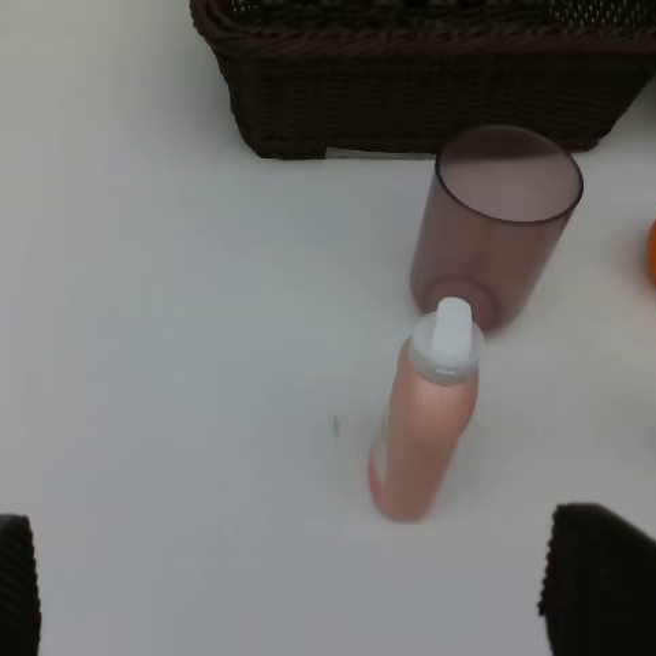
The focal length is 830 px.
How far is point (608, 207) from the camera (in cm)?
53.1
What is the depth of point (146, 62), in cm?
59.6
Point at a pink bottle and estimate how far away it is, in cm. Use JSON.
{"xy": [425, 425], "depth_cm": 33.5}
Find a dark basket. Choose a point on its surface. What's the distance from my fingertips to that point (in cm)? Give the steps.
Where the fingertips would meet: pixel (291, 534), depth ≈ 12.4 cm
Dark basket: pixel (425, 81), depth ≈ 47.7 cm
Ahead = object depth − fingertip depth = 47.7 − 12.4 = 35.3 cm
Right of the fingertips ≈ 8.7 cm
Down from the fingertips ≈ -17.4 cm
Distance = √(ahead² + right² + down²) = √(35.3² + 8.7² + (-17.4)²) = 40.3 cm
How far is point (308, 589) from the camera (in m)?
0.376
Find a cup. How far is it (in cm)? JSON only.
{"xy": [500, 219], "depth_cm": 37.8}
